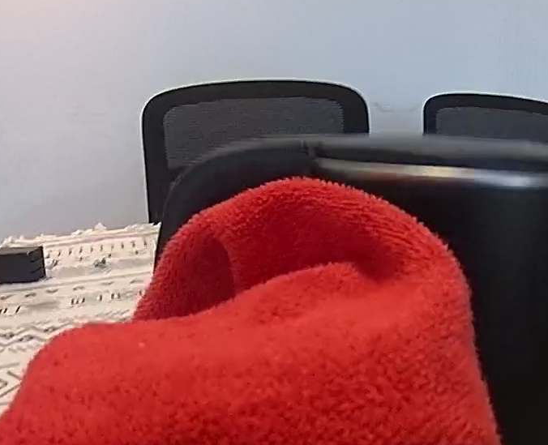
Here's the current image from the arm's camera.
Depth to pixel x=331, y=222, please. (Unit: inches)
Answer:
about 3.6 in
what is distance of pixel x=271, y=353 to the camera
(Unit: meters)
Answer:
about 0.073 m
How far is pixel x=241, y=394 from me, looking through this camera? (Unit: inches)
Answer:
about 2.7 in
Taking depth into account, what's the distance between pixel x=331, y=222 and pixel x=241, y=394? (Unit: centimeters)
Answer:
about 3.2 cm
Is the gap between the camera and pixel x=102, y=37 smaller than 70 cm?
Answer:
no
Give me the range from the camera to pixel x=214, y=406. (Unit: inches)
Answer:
about 2.7 in
